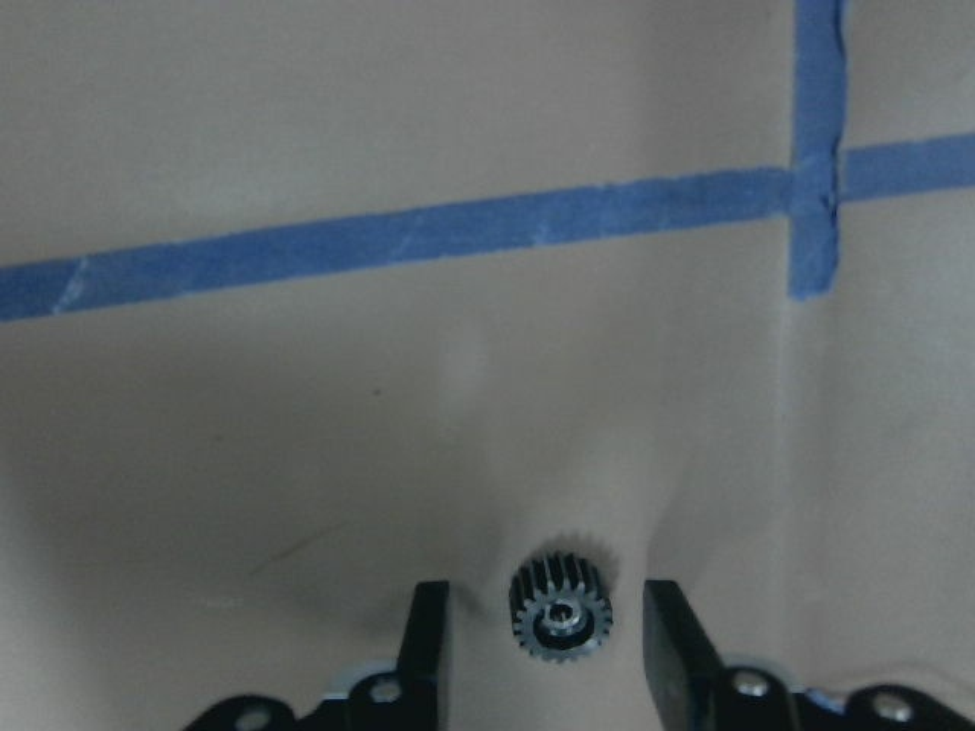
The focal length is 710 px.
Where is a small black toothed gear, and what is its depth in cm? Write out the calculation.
Pixel: (559, 605)
Edge pixels: (546, 557), (572, 659)
Apparent size = sqrt((572 - 546)^2 + (659 - 557)^2) = 105 px
Real size: about 2.2 cm
Distance from the camera = focal length * real size / apparent size = 710 * 2.2 / 105 = 14.9 cm
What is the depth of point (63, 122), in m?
0.122
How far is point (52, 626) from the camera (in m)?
0.155
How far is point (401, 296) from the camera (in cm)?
13.5
